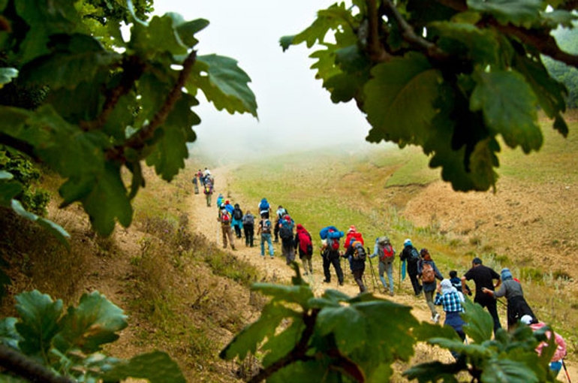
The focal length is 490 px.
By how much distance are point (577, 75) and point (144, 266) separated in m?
44.5

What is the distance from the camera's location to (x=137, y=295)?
24.3ft

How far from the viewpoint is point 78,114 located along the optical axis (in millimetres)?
972

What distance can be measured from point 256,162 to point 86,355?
190ft

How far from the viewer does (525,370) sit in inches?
33.6

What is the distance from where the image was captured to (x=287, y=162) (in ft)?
188

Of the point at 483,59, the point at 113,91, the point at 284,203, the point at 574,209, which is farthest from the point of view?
the point at 284,203

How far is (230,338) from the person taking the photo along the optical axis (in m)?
7.81

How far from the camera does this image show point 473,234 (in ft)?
94.1

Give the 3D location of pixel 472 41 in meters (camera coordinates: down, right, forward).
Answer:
(-0.24, 0.29, 0.78)

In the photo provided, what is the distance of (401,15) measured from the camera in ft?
3.18

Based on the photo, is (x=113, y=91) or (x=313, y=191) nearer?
(x=113, y=91)

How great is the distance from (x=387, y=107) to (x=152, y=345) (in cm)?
621

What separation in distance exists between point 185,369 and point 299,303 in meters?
5.73

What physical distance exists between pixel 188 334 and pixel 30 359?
253 inches

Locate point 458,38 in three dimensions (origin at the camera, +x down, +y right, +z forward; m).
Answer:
(-0.25, 0.28, 0.80)

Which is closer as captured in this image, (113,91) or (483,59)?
(483,59)

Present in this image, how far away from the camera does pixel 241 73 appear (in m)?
1.02

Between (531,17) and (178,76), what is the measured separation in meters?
0.63

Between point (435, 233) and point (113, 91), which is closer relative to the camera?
point (113, 91)

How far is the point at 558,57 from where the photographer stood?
847mm

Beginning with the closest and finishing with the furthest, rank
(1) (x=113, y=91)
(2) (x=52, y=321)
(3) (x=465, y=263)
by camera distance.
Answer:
(1) (x=113, y=91)
(2) (x=52, y=321)
(3) (x=465, y=263)

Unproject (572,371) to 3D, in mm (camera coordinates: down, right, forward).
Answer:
(3613, 5695, 9805)
